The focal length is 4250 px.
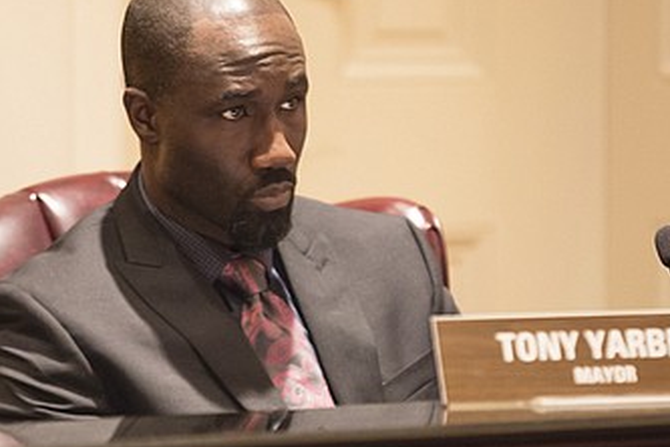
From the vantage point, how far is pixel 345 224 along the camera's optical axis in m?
5.73

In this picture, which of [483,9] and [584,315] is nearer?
[584,315]

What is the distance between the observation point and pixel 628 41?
29.4ft

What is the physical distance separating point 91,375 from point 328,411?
1.09 meters

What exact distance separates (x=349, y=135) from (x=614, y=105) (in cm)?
66

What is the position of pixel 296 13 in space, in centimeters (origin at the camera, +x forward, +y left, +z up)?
(859, 8, 43)

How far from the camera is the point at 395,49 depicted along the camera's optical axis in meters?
8.79

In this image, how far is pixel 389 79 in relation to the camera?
877cm

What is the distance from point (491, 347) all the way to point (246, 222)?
1355 millimetres

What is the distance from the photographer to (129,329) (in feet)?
16.5

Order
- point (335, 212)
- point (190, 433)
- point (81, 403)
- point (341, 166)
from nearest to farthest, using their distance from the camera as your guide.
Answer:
point (190, 433), point (81, 403), point (335, 212), point (341, 166)

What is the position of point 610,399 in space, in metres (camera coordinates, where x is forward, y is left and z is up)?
(3.90, -0.25, -0.16)

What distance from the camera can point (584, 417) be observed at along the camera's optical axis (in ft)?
12.2

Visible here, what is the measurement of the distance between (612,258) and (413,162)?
0.56m

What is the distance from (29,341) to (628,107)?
4.10 m

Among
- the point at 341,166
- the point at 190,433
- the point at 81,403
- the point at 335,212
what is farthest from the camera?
the point at 341,166

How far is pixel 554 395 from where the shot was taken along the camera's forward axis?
3906mm

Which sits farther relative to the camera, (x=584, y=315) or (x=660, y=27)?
(x=660, y=27)

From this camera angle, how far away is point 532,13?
9.02 m

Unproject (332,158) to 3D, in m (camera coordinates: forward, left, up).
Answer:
(8.69, 0.00, 0.13)

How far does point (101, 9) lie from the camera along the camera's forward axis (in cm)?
723

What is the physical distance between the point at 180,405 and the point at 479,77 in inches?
162

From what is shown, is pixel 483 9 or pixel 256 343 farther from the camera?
pixel 483 9
